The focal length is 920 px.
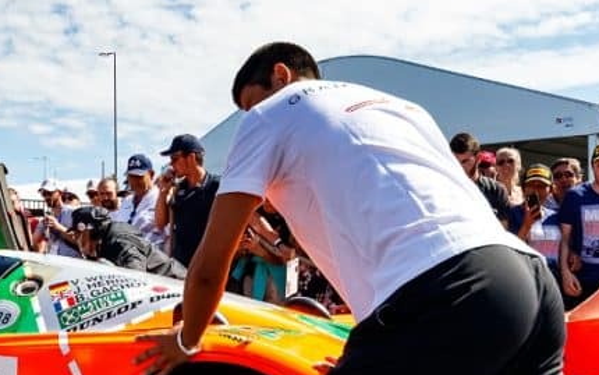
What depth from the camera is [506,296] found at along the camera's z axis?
173 cm

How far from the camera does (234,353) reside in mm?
2407

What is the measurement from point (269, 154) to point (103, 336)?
3.38 feet

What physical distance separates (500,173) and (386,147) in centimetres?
573

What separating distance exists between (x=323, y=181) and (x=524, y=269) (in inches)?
16.9

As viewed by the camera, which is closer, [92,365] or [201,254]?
[201,254]

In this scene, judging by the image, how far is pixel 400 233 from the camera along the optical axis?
5.88 feet

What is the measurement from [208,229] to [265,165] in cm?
19

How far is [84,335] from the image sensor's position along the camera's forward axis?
8.80ft

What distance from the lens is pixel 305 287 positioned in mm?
6932

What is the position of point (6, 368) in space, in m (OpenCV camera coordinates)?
(-0.89, 0.55, 2.71)

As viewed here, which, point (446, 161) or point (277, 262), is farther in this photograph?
point (277, 262)

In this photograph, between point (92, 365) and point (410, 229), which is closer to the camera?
point (410, 229)

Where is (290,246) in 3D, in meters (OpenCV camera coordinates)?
(-0.06, 0.38, 5.88)

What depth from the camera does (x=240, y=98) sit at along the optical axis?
2304 mm

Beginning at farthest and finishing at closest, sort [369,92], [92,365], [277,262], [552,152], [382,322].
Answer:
[552,152], [277,262], [92,365], [369,92], [382,322]

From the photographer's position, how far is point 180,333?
2121mm

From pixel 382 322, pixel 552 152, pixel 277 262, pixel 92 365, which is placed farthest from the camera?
pixel 552 152

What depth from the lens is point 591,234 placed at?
588cm

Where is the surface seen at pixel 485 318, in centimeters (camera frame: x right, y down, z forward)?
(34, 24, 169)

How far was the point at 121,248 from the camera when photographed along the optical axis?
5244 millimetres

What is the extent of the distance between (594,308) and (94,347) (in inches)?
56.8

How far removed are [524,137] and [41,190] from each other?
15.5 m
